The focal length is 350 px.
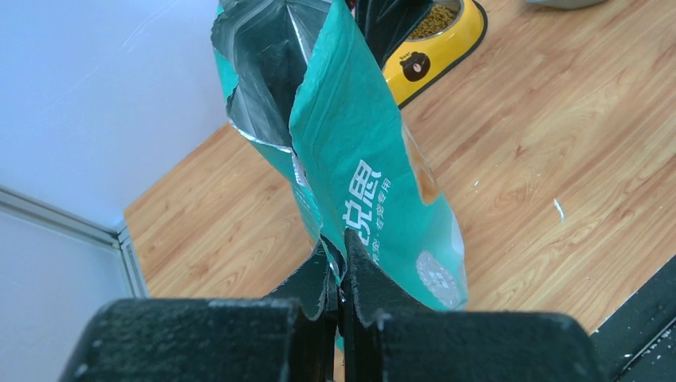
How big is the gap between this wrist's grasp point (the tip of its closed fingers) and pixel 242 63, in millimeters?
97

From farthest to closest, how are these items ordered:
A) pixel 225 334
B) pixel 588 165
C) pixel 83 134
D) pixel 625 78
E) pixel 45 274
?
pixel 83 134 > pixel 45 274 > pixel 625 78 > pixel 588 165 > pixel 225 334

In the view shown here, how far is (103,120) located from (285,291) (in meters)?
0.695

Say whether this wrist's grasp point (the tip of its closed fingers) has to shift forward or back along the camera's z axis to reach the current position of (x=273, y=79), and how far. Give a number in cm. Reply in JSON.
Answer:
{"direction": "forward", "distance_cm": 3.1}

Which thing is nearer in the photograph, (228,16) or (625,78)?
(228,16)

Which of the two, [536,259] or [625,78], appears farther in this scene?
[625,78]

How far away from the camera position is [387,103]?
176 mm

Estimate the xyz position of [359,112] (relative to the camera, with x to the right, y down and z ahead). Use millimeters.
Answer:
(7, -38, 159)

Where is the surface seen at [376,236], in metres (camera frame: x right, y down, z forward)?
(0.016, 0.021, 0.171)

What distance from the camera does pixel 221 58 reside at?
162mm

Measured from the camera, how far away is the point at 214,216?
63.7cm

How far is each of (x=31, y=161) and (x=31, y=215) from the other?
101 mm

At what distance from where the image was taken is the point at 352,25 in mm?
152

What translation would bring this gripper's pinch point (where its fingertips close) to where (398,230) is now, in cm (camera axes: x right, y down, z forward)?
(3.1, 0.2, 4.0)

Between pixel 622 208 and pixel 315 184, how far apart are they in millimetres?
437

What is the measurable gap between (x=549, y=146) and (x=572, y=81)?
0.395 feet

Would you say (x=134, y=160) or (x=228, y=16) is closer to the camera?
(x=228, y=16)

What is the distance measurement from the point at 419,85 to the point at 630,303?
0.419 meters

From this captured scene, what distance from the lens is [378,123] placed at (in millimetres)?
170

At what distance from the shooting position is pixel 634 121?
1.460 feet

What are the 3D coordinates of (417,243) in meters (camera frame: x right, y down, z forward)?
(0.044, 0.030, 0.207)

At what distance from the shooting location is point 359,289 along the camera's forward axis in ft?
0.272

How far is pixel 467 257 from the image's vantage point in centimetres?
44.2

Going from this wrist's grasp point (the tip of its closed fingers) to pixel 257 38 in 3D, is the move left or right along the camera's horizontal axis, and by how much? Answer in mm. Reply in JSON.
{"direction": "left", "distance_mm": 44}

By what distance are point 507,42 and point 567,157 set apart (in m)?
0.244

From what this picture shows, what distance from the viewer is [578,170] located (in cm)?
44.2

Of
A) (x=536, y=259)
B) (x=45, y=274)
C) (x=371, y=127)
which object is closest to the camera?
(x=371, y=127)
